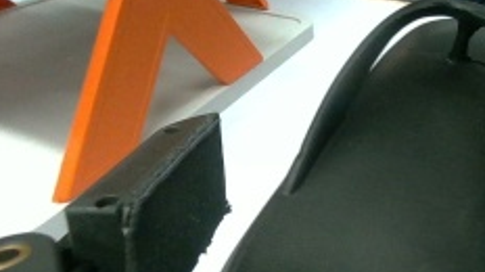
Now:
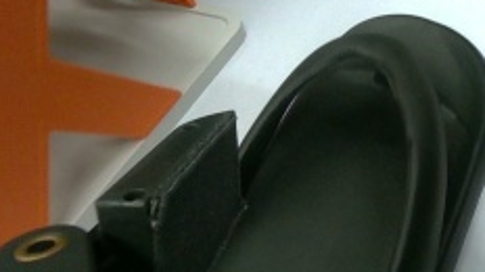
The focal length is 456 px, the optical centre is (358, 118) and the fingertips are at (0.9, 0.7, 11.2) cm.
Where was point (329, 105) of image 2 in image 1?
[406, 69]
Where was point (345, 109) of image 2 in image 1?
[425, 73]
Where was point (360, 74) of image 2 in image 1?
[433, 54]
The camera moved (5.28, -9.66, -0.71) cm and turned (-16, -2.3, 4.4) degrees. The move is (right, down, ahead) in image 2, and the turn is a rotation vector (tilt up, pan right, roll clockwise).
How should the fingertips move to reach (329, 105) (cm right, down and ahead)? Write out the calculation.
Same point in image 1: (406, 69)
Lens distortion: small
Corrected for the turn = (406, 69) rotated by (16, 2.3, -4.4) degrees = (420, -73)
Disparity in y = -73 - 105 = -178 px
Pixels from centre = -73 - 118 = -191 px
Depth = (focal length × move down - pixels from centre × move ahead) / disparity = (456 × (-9.66) - (-191) × (-0.71)) / (-178) = (-4404.96 - 135.61) / (-178) = -4540.57 / (-178) = 25.5 cm
Right of the camera = (x - centre x) × depth / focal length = (329 - 358) × 25.5 / 456 = -1.6 cm
Down from the camera = (y - centre y) × depth / focal length = (105 - 118) × 25.5 / 456 = -0.7 cm
Offset = (right, down, depth) - fingertips = (-1.6, -0.7, 25.5) - (0.9, 0.7, 11.2) = (-2.5, -1.4, 14.3) cm
Would closing now pinch that exact spot? no
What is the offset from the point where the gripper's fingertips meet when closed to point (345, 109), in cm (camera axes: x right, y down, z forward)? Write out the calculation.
Same point in image 1: (425, 73)
Lens distortion: small
Corrected for the turn = (425, 73) rotated by (16, 2.3, -4.4) degrees = (440, -70)
Disparity in y = -70 - 109 = -179 px
Pixels from centre = -70 - 118 = -188 px
Depth = (focal length × move down - pixels from centre × move ahead) / disparity = (456 × (-9.66) - (-188) × (-0.71)) / (-179) = (-4404.96 - 133.48) / (-179) = -4538.44 / (-179) = 25.4 cm
Right of the camera = (x - centre x) × depth / focal length = (345 - 358) × 25.4 / 456 = -0.7 cm
Down from the camera = (y - centre y) × depth / focal length = (109 - 118) × 25.4 / 456 = -0.5 cm
Offset = (right, down, depth) - fingertips = (-0.7, -0.5, 25.4) - (0.9, 0.7, 11.2) = (-1.6, -1.2, 14.2) cm
Would closing now pinch that exact spot? no
